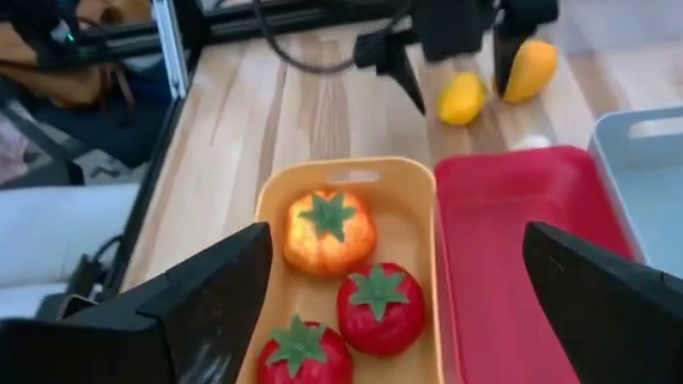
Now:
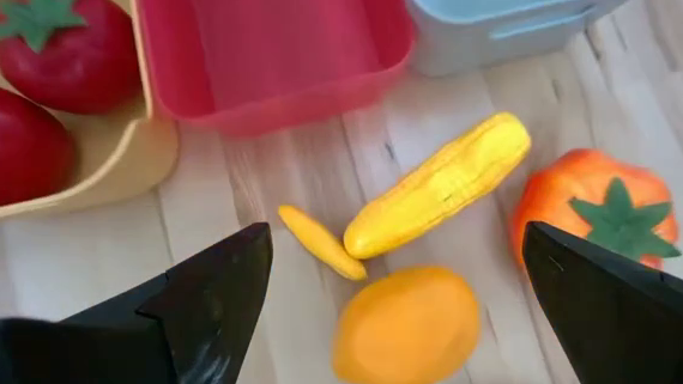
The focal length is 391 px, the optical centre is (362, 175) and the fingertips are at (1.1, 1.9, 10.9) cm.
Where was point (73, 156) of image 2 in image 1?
[351, 383]
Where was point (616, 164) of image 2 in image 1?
out of view
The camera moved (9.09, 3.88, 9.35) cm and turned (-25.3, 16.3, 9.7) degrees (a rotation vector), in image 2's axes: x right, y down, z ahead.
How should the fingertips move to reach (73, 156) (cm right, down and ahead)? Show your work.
Match in image 1: (351, 383)
Lens distortion: small
Corrected for the turn = (351, 383) rotated by (25.3, -16.3, -9.7) degrees = (262, 205)
Parallax in x = 262 - 73 = 189 px
Pixels from centre = 262 - 362 = -100 px
Depth = (focal length * move right - pixels from centre * move ahead) / parallax = (391 * 9.09 - (-100) * 9.35) / 189 = (3554.19 - (-935)) / 189 = 4489.19 / 189 = 23.8 cm
Right of the camera ≈ -17.8 cm
Down from the camera ≈ -1.2 cm
From the fingertips = (right, down, depth) - fingertips = (-17.8, -1.2, 23.8) - (1.1, 1.9, 10.9) = (-18.9, -3.1, 12.9) cm
Would the fingertips close on that exact spot? no
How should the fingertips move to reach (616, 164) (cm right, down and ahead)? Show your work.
Match in image 1: out of view, so can't triangulate
Estimated depth ≈ 19.3 cm
Right of the camera ≈ 12.7 cm
Down from the camera ≈ -0.5 cm
From the fingertips = (right, down, depth) - fingertips = (12.7, -0.5, 19.3) - (1.1, 1.9, 10.9) = (11.6, -2.4, 8.4) cm
Would the fingertips close on that exact spot? no
